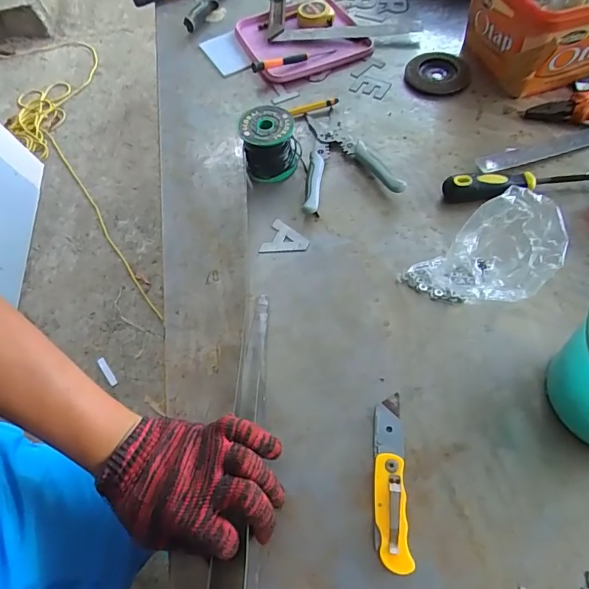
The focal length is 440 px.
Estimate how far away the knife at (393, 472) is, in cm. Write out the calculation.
Edge pixels: (382, 401), (397, 575)
True size parallel to the image plane: about 15.4 cm
Size in the image = sqrt((397 - 382)^2 + (575 - 401)^2) = 175 px
Depth = focal length * true size / size in the image = 440 * 15.4 / 175 = 38.7 cm
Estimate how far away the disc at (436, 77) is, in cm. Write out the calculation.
Edge pixels: (403, 75), (470, 75)
True size parallel to the image plane: about 10.2 cm
Size in the image = 470 - 403 = 67 px
Depth = focal length * true size / size in the image = 440 * 10.2 / 67 = 67.0 cm
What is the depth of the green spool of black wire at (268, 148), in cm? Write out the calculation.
Edge pixels: (268, 105), (268, 182)
True size parallel to the image plane: about 10.0 cm
Size in the image = 182 - 105 = 77 px
Depth = focal length * true size / size in the image = 440 * 10.0 / 77 = 57.1 cm
